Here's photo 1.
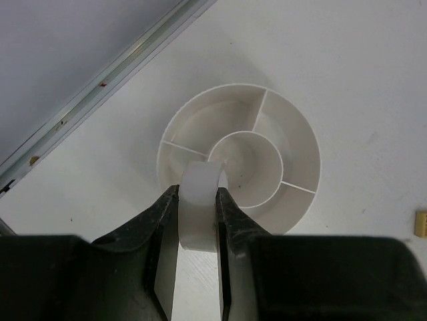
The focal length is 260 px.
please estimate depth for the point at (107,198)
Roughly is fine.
32 cm
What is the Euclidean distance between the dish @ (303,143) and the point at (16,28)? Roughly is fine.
26 cm
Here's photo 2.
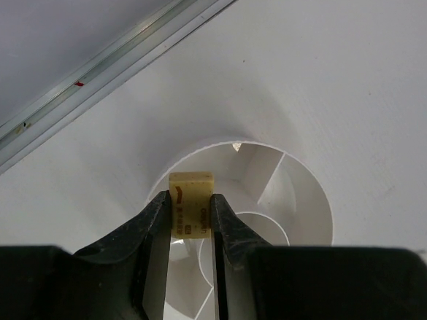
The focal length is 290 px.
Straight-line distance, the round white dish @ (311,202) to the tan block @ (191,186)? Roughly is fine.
13 cm
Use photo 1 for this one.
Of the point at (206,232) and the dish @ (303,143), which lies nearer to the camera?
The point at (206,232)
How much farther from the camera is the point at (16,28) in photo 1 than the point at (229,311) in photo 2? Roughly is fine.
14 cm
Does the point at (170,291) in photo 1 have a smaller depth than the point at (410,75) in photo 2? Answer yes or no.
Yes
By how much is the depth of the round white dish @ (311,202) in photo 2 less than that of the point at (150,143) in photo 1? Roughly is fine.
9 cm
